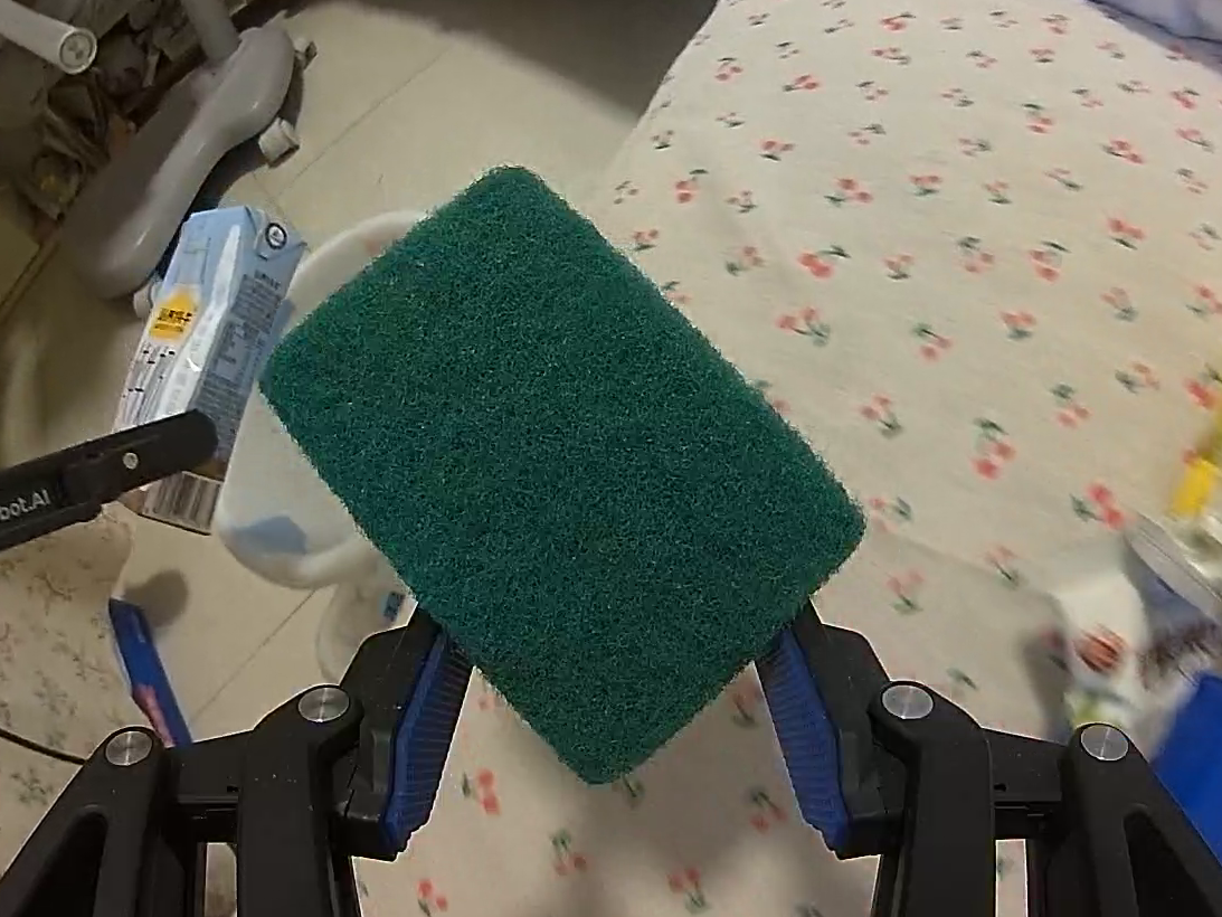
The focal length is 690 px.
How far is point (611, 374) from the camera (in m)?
0.096
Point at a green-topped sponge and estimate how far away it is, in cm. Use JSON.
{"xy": [577, 487], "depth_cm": 9.3}
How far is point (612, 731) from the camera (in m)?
0.088
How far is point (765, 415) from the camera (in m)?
0.097
